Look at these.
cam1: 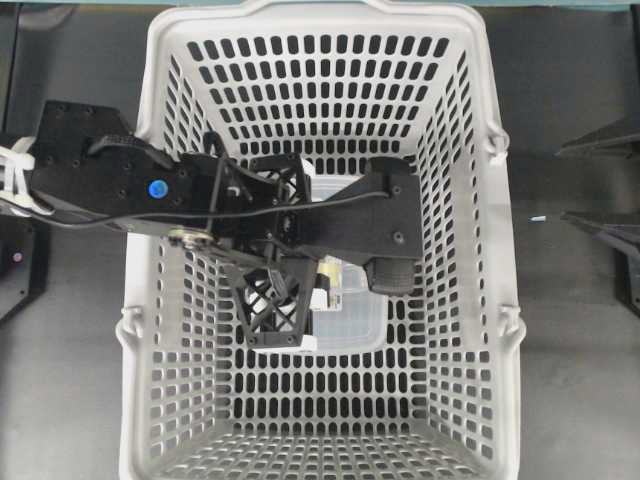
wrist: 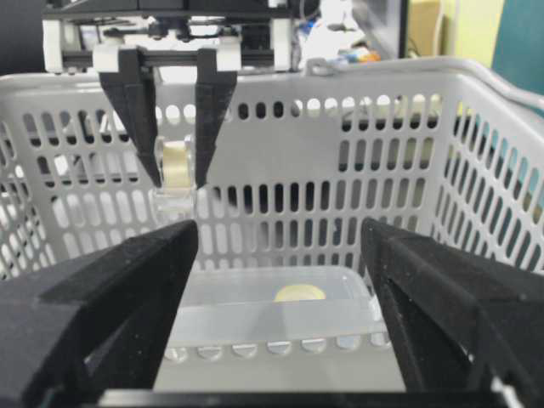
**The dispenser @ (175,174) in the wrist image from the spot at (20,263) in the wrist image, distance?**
About 7.1 inches, straight-line.

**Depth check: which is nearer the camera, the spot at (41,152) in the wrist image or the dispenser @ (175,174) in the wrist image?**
The dispenser @ (175,174) in the wrist image is nearer.

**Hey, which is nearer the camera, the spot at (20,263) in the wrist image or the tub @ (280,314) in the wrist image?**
The tub @ (280,314) in the wrist image is closest.

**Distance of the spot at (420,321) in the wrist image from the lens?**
It's roughly 4.9 inches from the lens.

